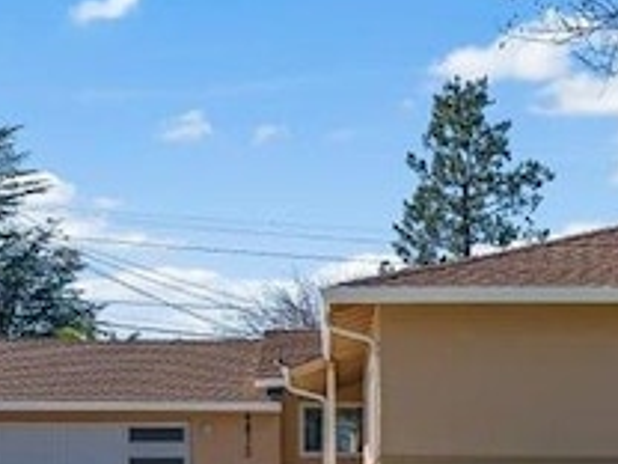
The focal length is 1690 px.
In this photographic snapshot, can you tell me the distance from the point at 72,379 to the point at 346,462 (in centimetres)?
489

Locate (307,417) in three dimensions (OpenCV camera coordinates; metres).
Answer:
(-0.03, 3.07, 27.68)

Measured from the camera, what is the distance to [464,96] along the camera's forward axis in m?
47.6

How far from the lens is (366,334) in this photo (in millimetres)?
19551

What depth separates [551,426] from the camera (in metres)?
17.0

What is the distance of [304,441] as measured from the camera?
90.6 ft

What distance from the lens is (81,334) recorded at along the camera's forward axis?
51.8 metres

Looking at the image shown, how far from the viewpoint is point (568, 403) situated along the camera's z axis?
17.0 m

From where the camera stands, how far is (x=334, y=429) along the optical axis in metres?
24.5

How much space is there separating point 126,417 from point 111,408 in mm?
379

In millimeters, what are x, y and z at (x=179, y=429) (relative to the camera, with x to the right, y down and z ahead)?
(-2092, 3197, 27141)

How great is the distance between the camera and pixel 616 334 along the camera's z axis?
1710cm

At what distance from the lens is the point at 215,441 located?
27.2 metres

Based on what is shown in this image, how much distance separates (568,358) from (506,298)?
3.24 ft

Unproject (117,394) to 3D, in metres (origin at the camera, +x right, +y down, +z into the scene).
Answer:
(-3.07, 2.60, 26.96)

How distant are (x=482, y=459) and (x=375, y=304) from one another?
1.91 meters
